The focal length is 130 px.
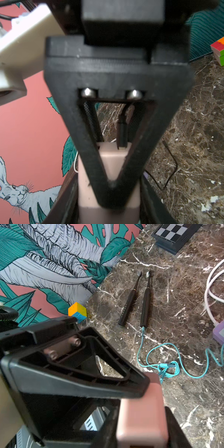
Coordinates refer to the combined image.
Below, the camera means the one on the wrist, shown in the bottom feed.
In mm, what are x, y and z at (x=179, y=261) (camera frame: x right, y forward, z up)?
(231, 413, 236)

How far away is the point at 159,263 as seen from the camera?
46.8 cm

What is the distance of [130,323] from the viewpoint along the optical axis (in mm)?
466

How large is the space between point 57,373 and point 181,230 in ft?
1.774

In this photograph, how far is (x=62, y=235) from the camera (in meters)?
0.554

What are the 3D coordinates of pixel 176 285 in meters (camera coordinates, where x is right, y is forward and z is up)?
(0.209, 0.393, 0.153)

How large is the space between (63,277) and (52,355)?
2.032 feet

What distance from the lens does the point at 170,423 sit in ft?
0.226

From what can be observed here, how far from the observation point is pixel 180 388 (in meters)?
0.297

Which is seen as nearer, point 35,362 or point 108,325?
point 35,362

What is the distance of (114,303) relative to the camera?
55.7cm

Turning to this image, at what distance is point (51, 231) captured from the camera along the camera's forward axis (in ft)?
1.772

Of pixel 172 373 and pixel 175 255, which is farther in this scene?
pixel 175 255

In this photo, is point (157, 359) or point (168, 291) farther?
point (168, 291)

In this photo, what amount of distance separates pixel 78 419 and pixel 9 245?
2.021 feet

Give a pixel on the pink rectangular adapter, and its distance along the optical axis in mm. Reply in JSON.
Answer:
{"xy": [141, 412], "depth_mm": 70}

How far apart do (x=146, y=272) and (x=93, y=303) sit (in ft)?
0.917

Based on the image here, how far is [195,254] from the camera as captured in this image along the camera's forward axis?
38.3 centimetres
